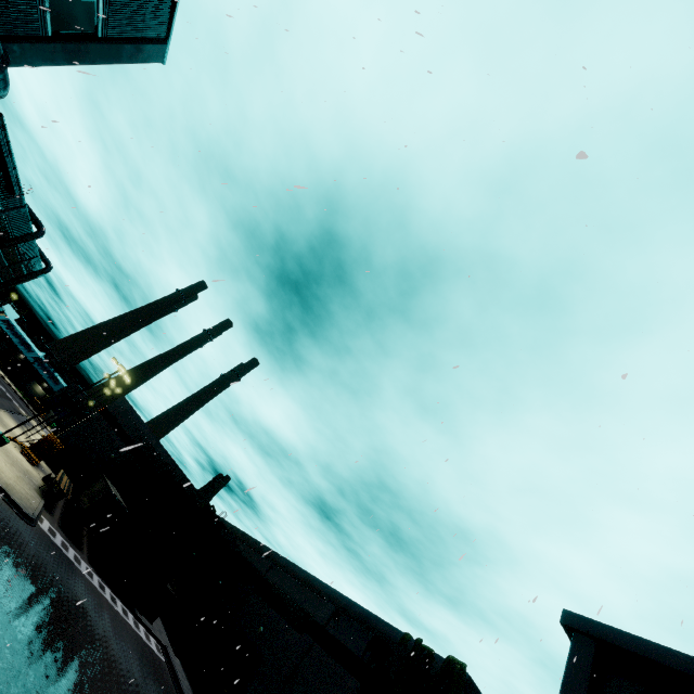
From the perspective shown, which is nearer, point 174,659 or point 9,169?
point 174,659

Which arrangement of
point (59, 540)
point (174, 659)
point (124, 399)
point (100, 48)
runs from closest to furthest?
point (100, 48) → point (59, 540) → point (174, 659) → point (124, 399)

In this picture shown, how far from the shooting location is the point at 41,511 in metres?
26.7

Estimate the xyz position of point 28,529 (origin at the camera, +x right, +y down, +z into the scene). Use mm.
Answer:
(-19648, 11280, 21422)

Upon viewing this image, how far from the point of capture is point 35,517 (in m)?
23.0

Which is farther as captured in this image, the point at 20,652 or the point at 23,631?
the point at 23,631

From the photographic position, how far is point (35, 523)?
23.1 meters

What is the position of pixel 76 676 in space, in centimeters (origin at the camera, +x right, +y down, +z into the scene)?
(-1090, 1326, 1398)

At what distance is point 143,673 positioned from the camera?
20812mm

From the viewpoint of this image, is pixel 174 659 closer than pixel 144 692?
No

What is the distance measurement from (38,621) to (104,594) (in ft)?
45.8

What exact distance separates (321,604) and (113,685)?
14845 mm

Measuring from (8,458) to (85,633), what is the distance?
1876 centimetres

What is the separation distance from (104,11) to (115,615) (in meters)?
33.5

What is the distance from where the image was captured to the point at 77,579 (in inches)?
893

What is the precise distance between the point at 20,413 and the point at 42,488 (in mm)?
38829

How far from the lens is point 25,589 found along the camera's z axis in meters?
15.5

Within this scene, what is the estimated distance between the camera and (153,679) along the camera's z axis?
851 inches

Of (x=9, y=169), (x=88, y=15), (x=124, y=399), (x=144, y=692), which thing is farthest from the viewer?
(x=124, y=399)

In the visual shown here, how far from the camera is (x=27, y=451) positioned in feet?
112

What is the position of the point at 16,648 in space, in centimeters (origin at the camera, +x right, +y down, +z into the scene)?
(-1130, 1033, 1188)

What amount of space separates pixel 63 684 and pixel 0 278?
219 ft

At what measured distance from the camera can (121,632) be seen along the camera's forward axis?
22.8m
